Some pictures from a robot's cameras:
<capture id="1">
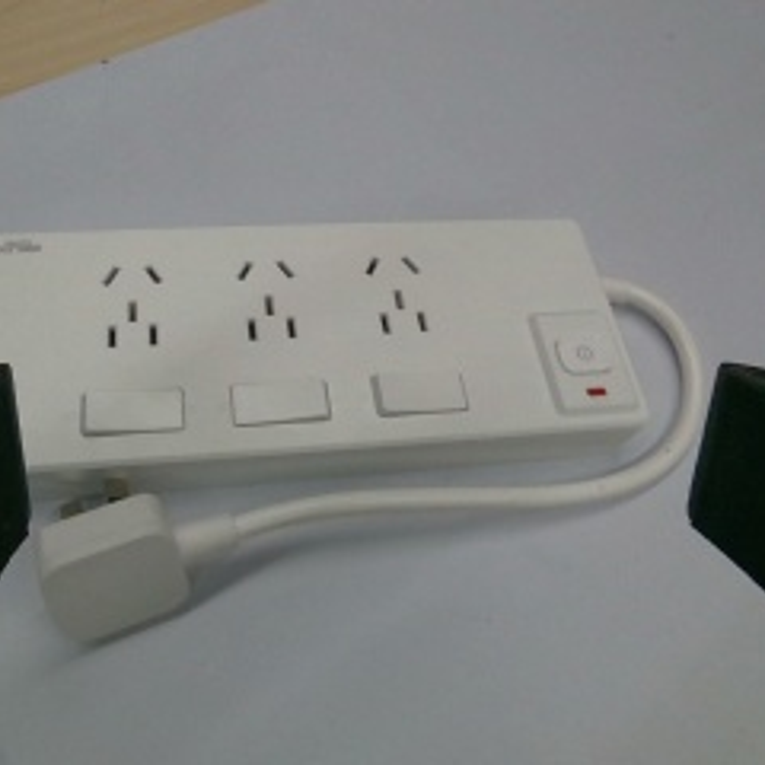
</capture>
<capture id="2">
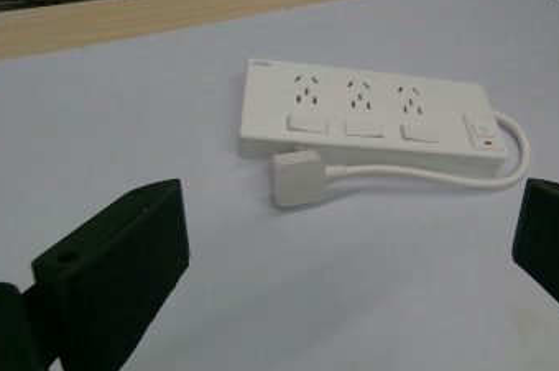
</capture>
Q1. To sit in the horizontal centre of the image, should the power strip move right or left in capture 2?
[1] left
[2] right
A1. 1

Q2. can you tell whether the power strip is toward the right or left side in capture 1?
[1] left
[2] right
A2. 1

